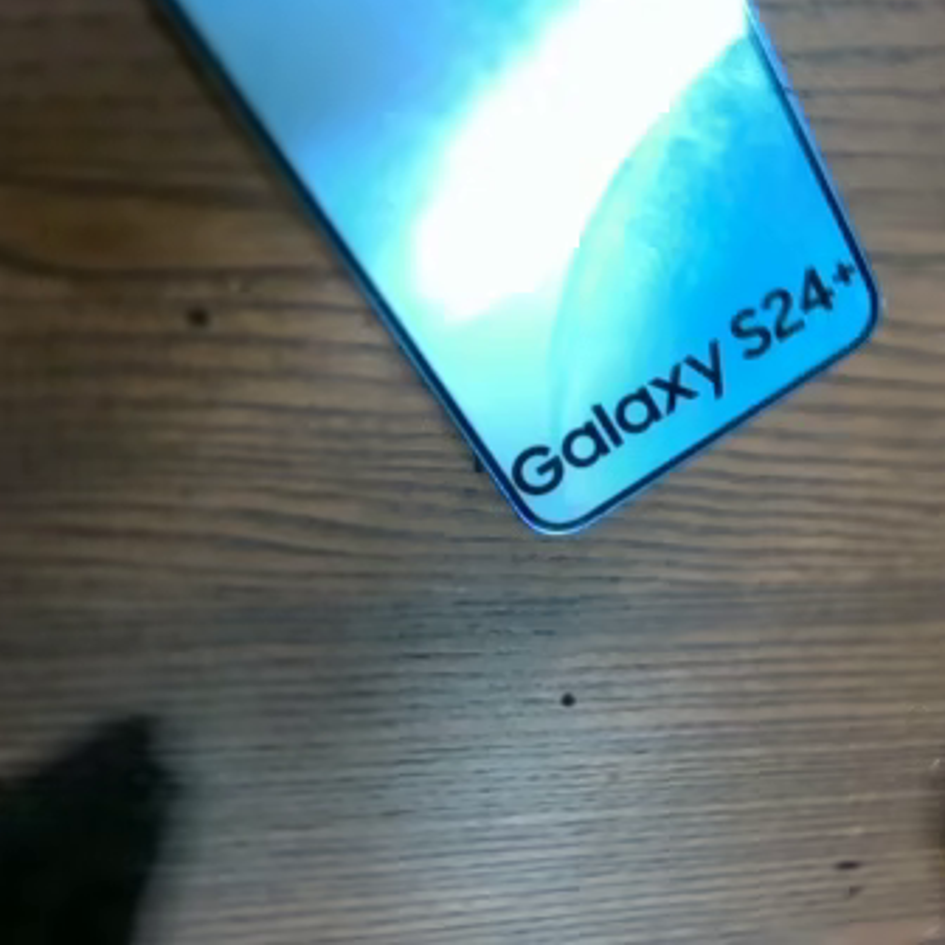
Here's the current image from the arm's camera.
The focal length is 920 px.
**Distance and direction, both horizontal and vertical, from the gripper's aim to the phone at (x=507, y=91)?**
0.4 inches to the left / 2.3 inches up

